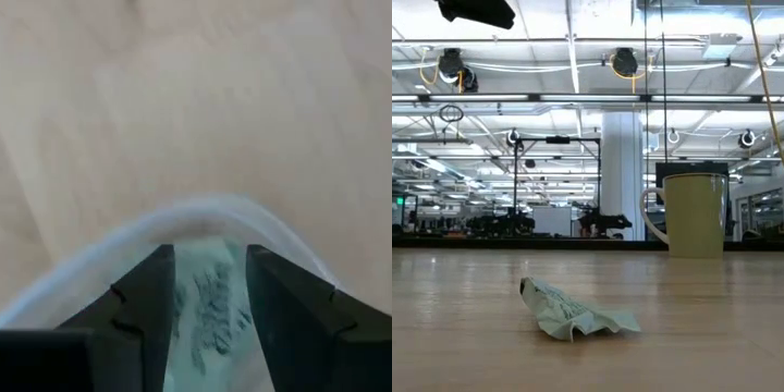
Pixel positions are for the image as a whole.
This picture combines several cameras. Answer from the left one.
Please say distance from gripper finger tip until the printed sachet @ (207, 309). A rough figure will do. approximately 4 centimetres
